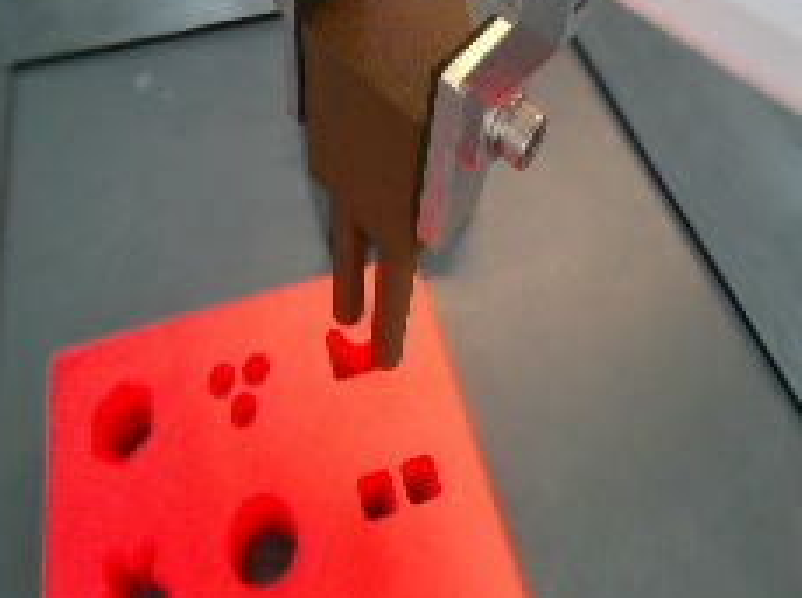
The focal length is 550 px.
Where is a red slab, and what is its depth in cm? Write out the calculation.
Position in the image: (173, 445)
Opposite edges: (47, 491), (488, 491)
Apparent size = 488 - 47 = 441 px
Actual size ≈ 23.5 cm
Distance from the camera = focal length × actual size / apparent size = 550 × 23.5 / 441 = 29.3 cm
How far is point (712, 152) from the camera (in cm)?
43.9
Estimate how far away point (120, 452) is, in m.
0.34
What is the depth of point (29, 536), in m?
0.33
